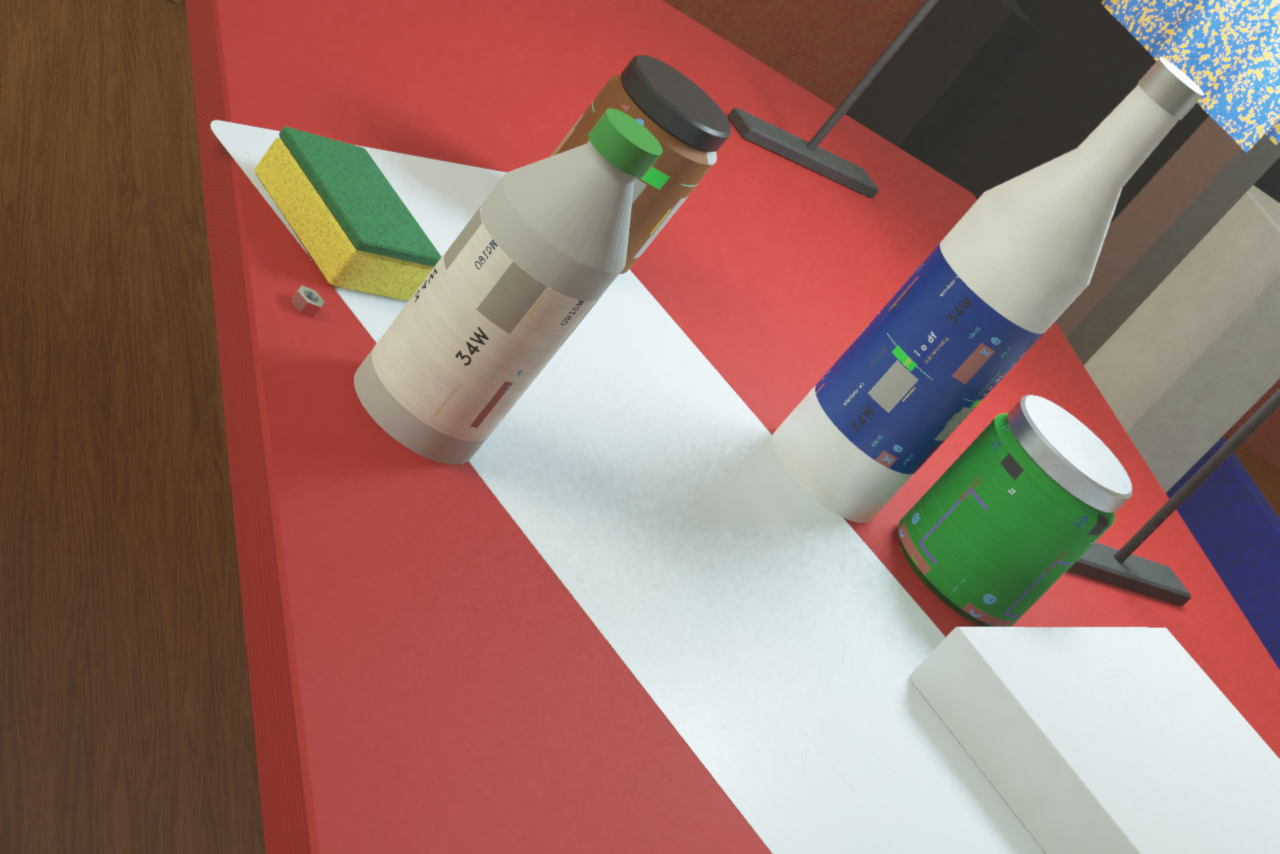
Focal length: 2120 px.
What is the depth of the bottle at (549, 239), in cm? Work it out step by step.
Real size ≈ 17.6 cm
Edge pixels: (393, 437), (640, 124)
Apparent size = √((640 − 393)² + (437 − 124)²) = 399 px
Distance = focal length × real size ÷ apparent size = 2120 × 17.6 ÷ 399 = 93.5 cm
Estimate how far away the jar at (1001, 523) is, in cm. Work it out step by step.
Real size ≈ 13.2 cm
Edge pixels: (933, 593), (1091, 432)
Apparent size = √((1091 − 933)² + (593 − 432)²) = 226 px
Distance = focal length × real size ÷ apparent size = 2120 × 13.2 ÷ 226 = 123.8 cm
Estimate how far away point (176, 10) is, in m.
3.101
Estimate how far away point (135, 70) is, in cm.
286.2
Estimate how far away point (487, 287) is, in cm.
91.1
